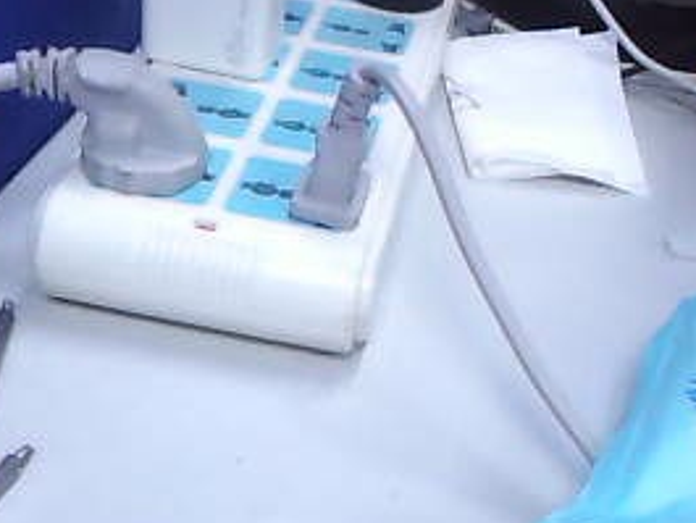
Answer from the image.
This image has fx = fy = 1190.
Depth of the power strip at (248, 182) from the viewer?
13.9 inches
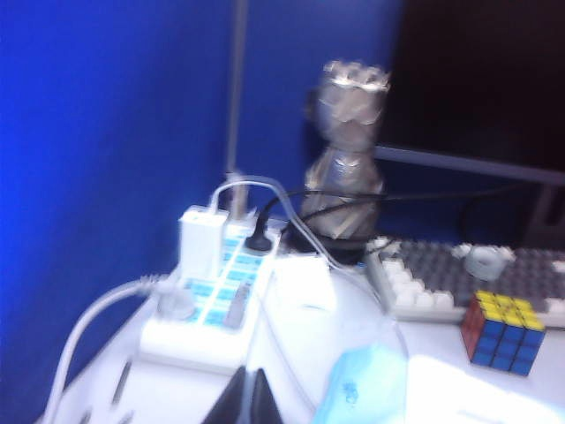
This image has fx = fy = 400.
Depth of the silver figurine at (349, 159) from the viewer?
22.5 inches
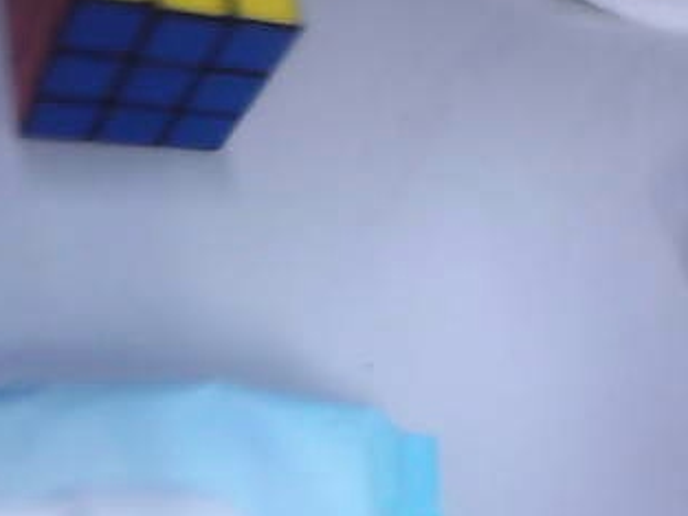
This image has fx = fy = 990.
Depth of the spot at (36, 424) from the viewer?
7.0 inches
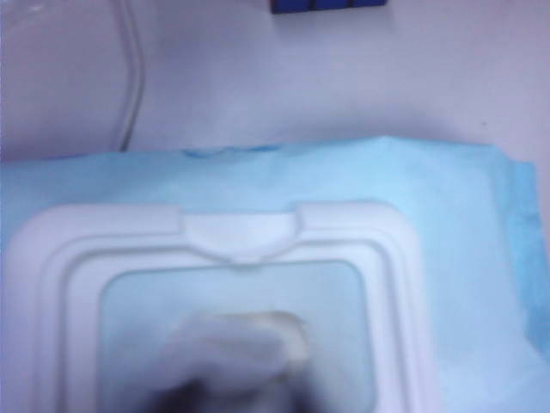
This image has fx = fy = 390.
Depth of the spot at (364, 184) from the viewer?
4.9 inches
